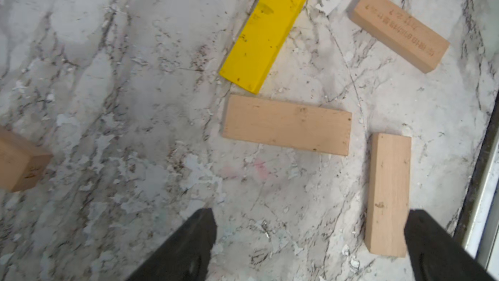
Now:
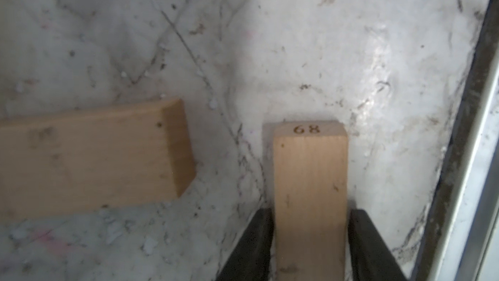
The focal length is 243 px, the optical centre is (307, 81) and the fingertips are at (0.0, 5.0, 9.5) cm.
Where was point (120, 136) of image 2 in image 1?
[332, 119]
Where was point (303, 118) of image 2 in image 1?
[399, 135]
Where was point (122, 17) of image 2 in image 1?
[333, 73]
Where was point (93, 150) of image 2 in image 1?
[319, 122]
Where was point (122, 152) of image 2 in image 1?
[330, 126]
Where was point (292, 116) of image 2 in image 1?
[395, 134]
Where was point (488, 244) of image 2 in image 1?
[494, 243]
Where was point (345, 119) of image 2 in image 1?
[421, 145]
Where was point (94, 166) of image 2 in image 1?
[317, 129]
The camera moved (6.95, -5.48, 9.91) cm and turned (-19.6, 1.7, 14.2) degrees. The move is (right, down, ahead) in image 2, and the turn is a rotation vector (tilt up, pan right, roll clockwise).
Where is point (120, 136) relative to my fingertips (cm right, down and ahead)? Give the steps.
Match in image 1: (332, 119)
Lens distortion: small
With the camera's turn undone = (332, 119) rotated by (19.6, -1.7, -14.2) degrees = (323, 29)
Parallax in x = 323 - 120 = 203 px
Pixels from centre = 323 - 307 = 16 px
Depth = (focal length * move right - pixels from centre * move ahead) / parallax = (243 * 6.95 - 16 * 9.91) / 203 = (1688.85 - 158.56) / 203 = 1530.29 / 203 = 7.5 cm
Right of the camera = (x - centre x) * depth / focal length = (120 - 307) * 7.5 / 243 = -5.8 cm
Down from the camera = (y - centre y) * depth / focal length = (136 - 81) * 7.5 / 243 = 1.7 cm
Offset = (right, down, depth) - fingertips = (-5.8, 1.7, 7.5) - (0.0, 5.0, 9.5) = (-5.8, -3.3, -2.0) cm
Would the fingertips close on that exact spot? no
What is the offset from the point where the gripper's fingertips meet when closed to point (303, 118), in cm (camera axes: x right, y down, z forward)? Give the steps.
Match in image 1: (399, 135)
Lens distortion: small
With the camera's turn undone = (399, 135) rotated by (19.6, -1.7, -14.2) degrees = (391, 28)
Parallax in y = 28 - 118 = -90 px
Pixels from centre = 28 - 81 = -53 px
Depth = (focal length * move down - pixels from centre * move ahead) / parallax = (243 * (-5.48) - (-53) * 9.91) / (-90) = (-1331.64 - (-525.23)) / (-90) = -806.41 / (-90) = 9.0 cm
Right of the camera = (x - centre x) * depth / focal length = (303 - 307) * 9.0 / 243 = -0.1 cm
Down from the camera = (y - centre y) * depth / focal length = (118 - 81) * 9.0 / 243 = 1.4 cm
Offset = (right, down, depth) - fingertips = (-0.1, 1.4, 9.0) - (0.0, 5.0, 9.5) = (-0.1, -3.6, -0.5) cm
Would the fingertips close on that exact spot? no
